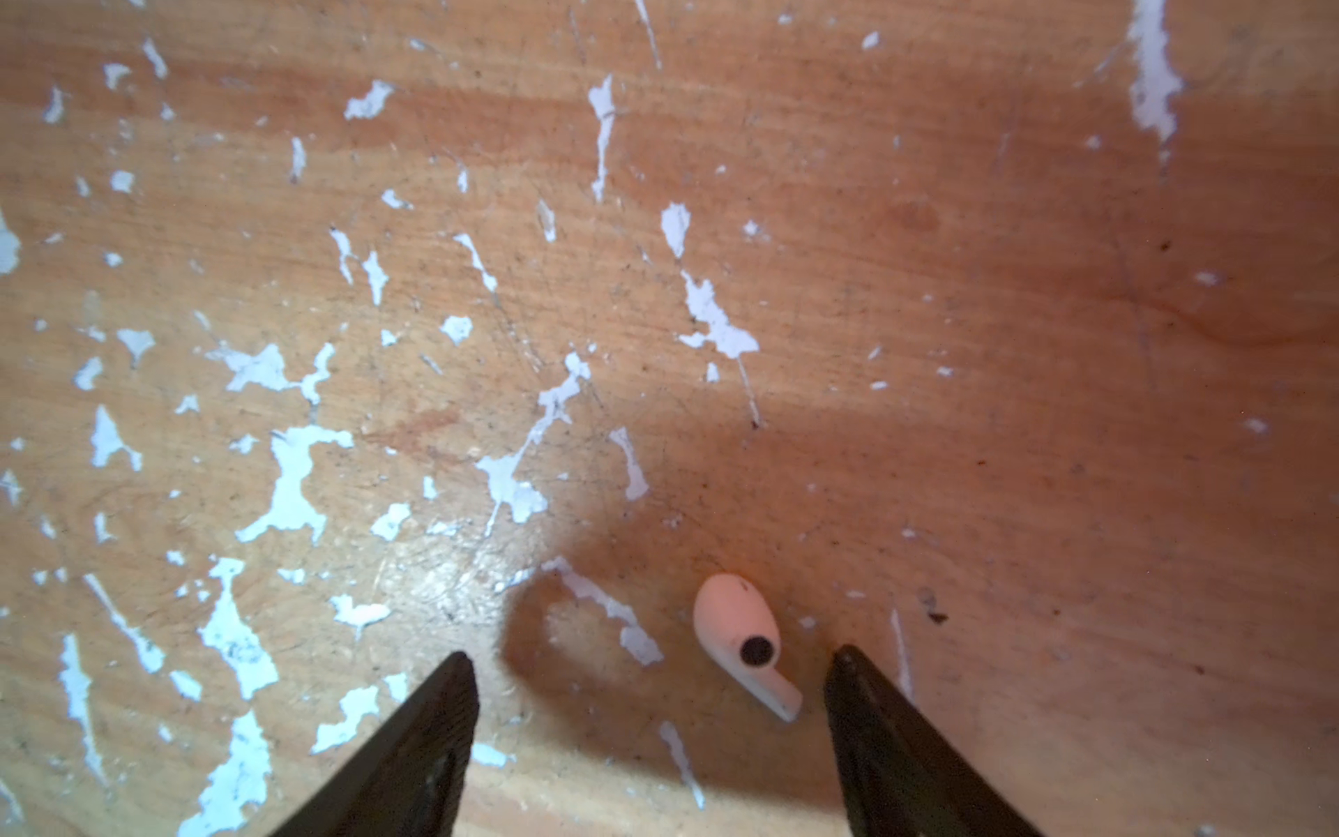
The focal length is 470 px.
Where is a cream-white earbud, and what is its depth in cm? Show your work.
Location: (736, 629)
Endpoints: (708, 578), (787, 721)
Size in pixels = √((787 − 708)² + (721 − 578)²) = 163 px
True size ≈ 3.2 cm
Distance from the camera = focal length × true size / size in pixels = 470 × 3.2 / 163 = 9.2 cm
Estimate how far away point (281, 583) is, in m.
0.111
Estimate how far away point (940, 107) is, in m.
0.090
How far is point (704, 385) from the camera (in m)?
0.098
